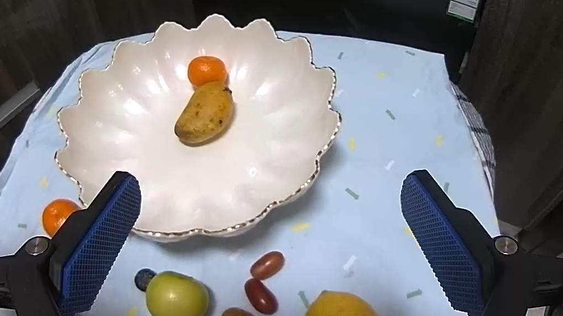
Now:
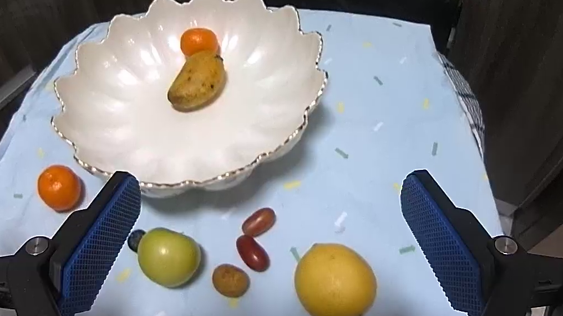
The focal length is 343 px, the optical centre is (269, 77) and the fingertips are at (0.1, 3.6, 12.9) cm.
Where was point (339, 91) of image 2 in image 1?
[351, 127]
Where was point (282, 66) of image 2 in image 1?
[292, 100]
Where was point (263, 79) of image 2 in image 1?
[272, 113]
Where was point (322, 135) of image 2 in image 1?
[333, 174]
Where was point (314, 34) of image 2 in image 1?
[327, 70]
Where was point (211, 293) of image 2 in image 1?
out of view
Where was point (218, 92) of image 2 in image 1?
[226, 127]
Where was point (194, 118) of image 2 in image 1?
[202, 154]
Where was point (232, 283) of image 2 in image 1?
out of view
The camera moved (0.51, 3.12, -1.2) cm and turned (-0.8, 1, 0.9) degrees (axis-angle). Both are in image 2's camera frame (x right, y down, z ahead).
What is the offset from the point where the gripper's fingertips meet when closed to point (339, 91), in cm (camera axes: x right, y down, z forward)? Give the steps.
In image 1: (351, 127)
Lens distortion: small
Without the rotation = (351, 127) rotated by (0.8, -1, -0.9) degrees = (345, 121)
Shift in y = 121 − 91 = 30 px
Pixels from centre = 121 − 77 = 44 px
Depth = (focal length × move down − pixels from centre × move ahead) / shift = (343 × 3.12 − 44 × (-1.2)) / 30 = (1070.16 − (-52.8)) / 30 = 1122.96 / 30 = 37.4 cm
Right of the camera = (x − centre x) × depth / focal length = (339 − 269) × 37.4 / 343 = 7.6 cm
Down from the camera = (y − centre y) × depth / focal length = (91 − 77) × 37.4 / 343 = 1.5 cm
Offset = (right, down, depth) − fingertips = (7.6, 1.5, 37.4) − (0.1, 3.6, 12.9) = (7.5, -2.1, 24.5) cm
Is that point where the fingertips would close? no
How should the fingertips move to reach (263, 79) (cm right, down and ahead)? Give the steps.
In image 1: (272, 113)
Lens distortion: small
Without the rotation = (272, 113) rotated by (0.8, -1, -0.9) degrees = (267, 108)
Shift in y = 108 − 79 = 29 px
Pixels from centre = 108 − 77 = 31 px
Depth = (focal length × move down − pixels from centre × move ahead) / shift = (343 × 3.12 − 31 × (-1.2)) / 29 = (1070.16 − (-37.2)) / 29 = 1107.36 / 29 = 38.2 cm
Right of the camera = (x − centre x) × depth / focal length = (263 − 269) × 38.2 / 343 = -0.7 cm
Down from the camera = (y − centre y) × depth / focal length = (79 − 77) × 38.2 / 343 = 0.2 cm
Offset = (right, down, depth) − fingertips = (-0.7, 0.2, 38.2) − (0.1, 3.6, 12.9) = (-0.8, -3.4, 25.3) cm
Is that point where the fingertips would close? no
